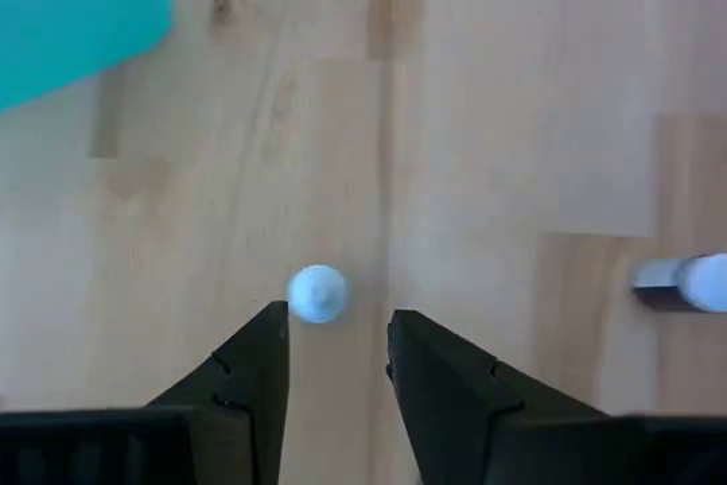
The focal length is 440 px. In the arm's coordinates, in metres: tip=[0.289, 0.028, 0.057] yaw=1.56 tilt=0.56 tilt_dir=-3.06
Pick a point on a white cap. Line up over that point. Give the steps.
White cap: at (706, 282)
Going straight down, the gripper lands at: (340, 327)
Error right in the picture ≈ 0.109 m
Error up in the picture ≈ 0.012 m
Picture right, in the arm's axes = (cos(yaw), sin(yaw)) = (cos(1.56), sin(1.56)) = (0.011, 1.000)
Picture up, in the arm's axes = (-sin(yaw), cos(yaw)) = (-1.000, 0.011)
Move = error right * picture right + error up * picture up = 0.109 * (0.011, 1.000) + 0.012 * (-1.000, 0.011) = (-0.011, 0.109) m
Target = tip + move = (0.289, 0.028) + (-0.011, 0.109) = (0.278, 0.137) m
Length of the move = sqrt((-0.011)^2 + 0.109^2) = 0.110 m
Lined up before moving (within 0.02 m)? 0.110 >= 0.02, so no
